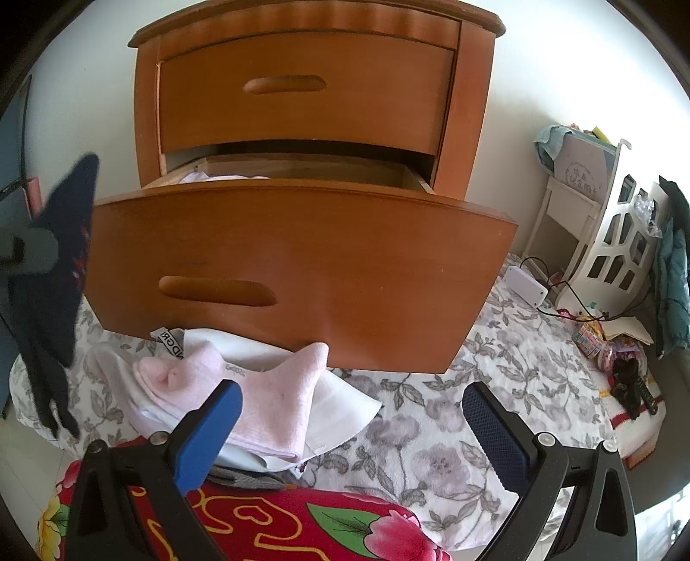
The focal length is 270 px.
Q1. In this picture, how far from the camera is the spot at pixel column 431, row 477?
[A] 24.4 centimetres
[B] 7.4 centimetres
[C] 4.0 centimetres
[D] 13.4 centimetres
A1. [A]

Q2. In this picture, how far from the camera is the spot at pixel column 424, row 302?
[A] 16.6 centimetres
[B] 27.9 centimetres
A2. [A]

Q3. In this picture, how far from the camera is the spot at pixel column 255, row 144?
[A] 20.1 centimetres
[B] 37.0 centimetres
A3. [B]

